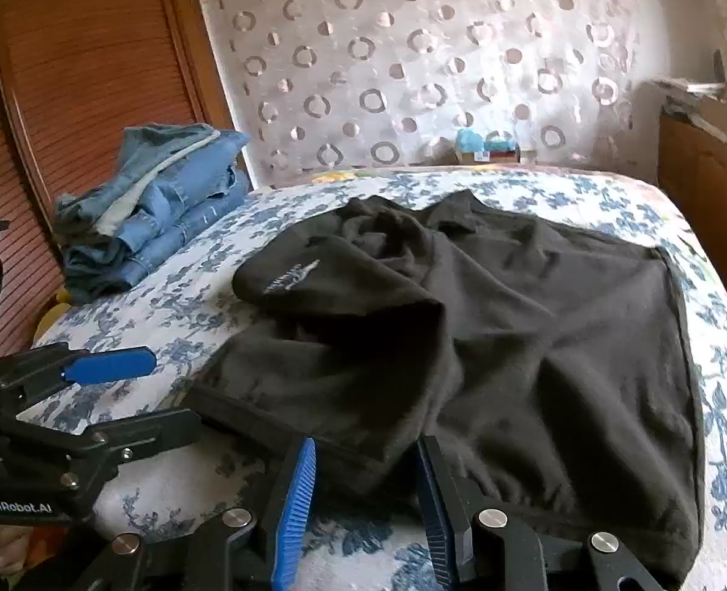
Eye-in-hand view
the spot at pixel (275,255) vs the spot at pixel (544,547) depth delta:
213 millimetres
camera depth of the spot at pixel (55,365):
171 millimetres
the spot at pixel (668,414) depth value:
114 millimetres
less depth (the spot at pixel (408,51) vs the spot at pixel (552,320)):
the spot at pixel (552,320)
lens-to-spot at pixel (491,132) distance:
1772 millimetres
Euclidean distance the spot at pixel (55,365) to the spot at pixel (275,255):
172 millimetres
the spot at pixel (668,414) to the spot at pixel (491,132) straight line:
1963 millimetres
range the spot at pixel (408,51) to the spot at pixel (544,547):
2054 millimetres
